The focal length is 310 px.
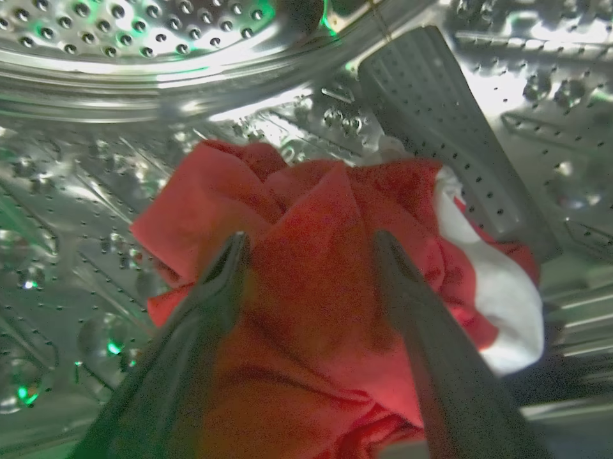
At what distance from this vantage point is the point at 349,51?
0.821ft

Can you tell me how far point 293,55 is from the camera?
25.6 cm

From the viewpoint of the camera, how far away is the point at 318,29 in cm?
25.0

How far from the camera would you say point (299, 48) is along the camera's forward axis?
25.6 centimetres

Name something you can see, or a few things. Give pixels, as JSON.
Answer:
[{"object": "red garment", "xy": [320, 306]}, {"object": "grey ribbed paddle", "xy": [454, 128]}]
